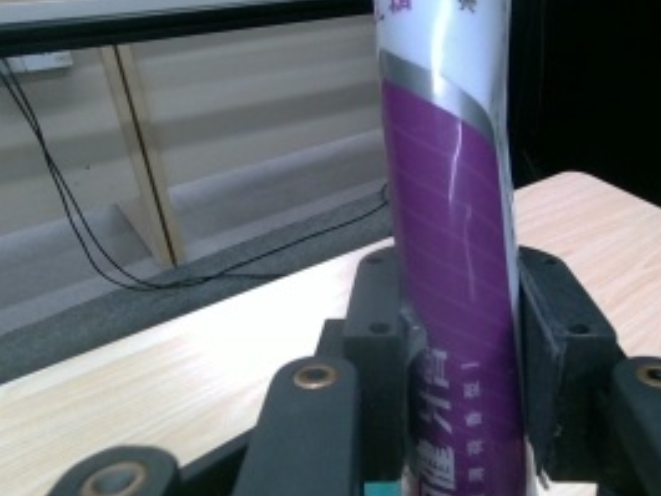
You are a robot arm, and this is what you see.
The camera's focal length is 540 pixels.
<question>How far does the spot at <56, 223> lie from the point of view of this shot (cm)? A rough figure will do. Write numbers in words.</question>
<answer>one hundred thirty-six centimetres</answer>
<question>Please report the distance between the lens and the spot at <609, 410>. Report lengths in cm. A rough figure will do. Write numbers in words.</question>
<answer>seven centimetres</answer>
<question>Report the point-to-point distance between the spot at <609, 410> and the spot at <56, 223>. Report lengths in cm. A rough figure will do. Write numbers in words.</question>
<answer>one hundred forty-six centimetres</answer>
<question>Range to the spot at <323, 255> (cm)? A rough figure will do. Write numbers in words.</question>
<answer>one hundred sixty-nine centimetres</answer>
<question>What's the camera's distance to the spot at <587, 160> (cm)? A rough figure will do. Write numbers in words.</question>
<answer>one hundred thirty-four centimetres</answer>
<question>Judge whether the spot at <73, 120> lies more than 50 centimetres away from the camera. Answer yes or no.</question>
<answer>yes</answer>
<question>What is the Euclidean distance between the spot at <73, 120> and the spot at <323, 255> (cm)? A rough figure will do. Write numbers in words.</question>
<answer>seventy-four centimetres</answer>
